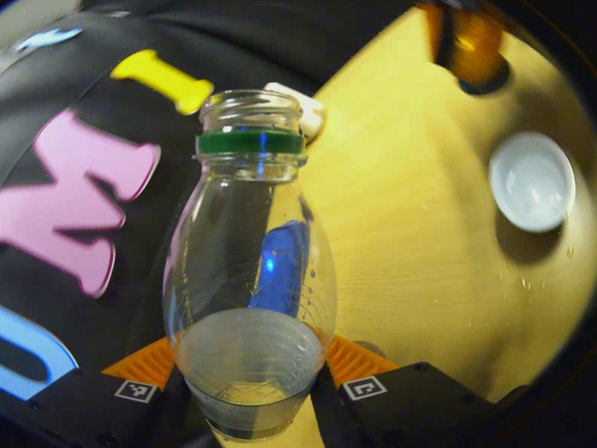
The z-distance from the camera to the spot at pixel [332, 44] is 20.0 inches.
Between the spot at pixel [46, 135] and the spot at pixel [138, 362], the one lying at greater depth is the spot at pixel [46, 135].
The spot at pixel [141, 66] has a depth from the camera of 14.5 inches.
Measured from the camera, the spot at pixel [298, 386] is 3.0 inches away.
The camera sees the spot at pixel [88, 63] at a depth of 11.6 inches.
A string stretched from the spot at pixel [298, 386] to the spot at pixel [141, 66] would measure 27.5 inches.
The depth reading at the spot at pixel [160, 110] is 15.9 inches.
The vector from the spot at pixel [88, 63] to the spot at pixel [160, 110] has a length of 12.4 inches.
